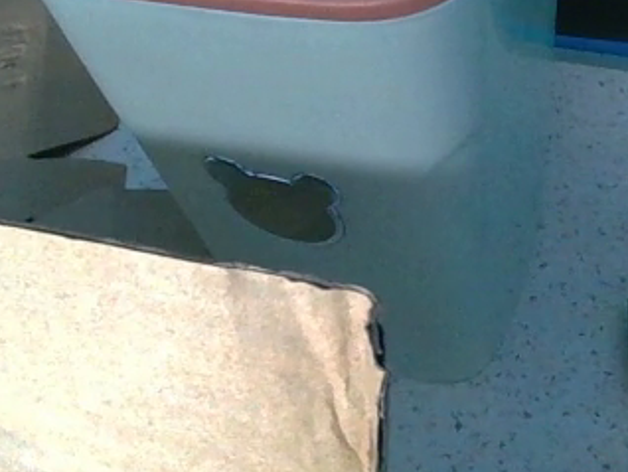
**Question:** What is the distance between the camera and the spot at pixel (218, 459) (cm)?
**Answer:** 13.1 cm

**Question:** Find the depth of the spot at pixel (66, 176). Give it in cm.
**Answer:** 42.7 cm

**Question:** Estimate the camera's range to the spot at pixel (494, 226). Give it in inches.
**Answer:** 10.2 in

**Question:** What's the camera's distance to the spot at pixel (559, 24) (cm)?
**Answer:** 43.9 cm

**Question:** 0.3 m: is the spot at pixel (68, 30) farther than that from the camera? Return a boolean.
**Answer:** false

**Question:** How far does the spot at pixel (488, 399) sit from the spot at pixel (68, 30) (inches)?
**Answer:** 8.3 in

